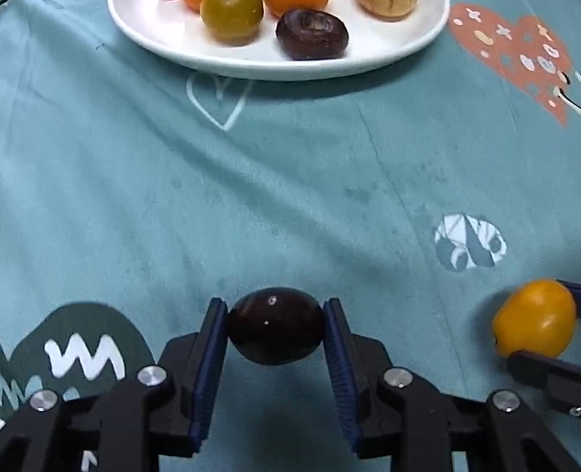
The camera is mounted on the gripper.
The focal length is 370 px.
I'd like to know the distance between the spot at (171, 447) and the spot at (421, 315). [cm]
Answer: 13.1 centimeters.
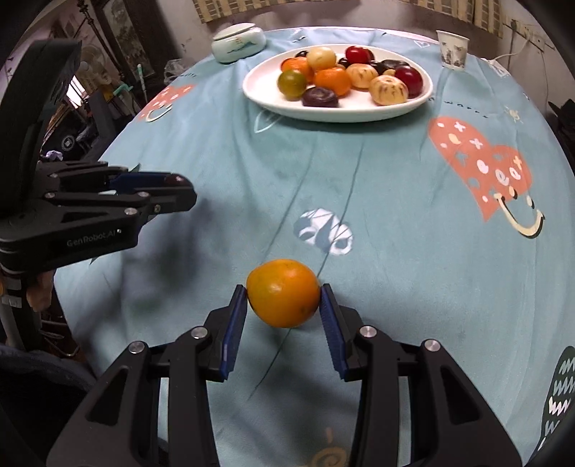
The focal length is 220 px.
I'd like to know the distance between the spot at (197, 63) and the spot at (309, 339). [cm]
Answer: 69.4 centimeters.
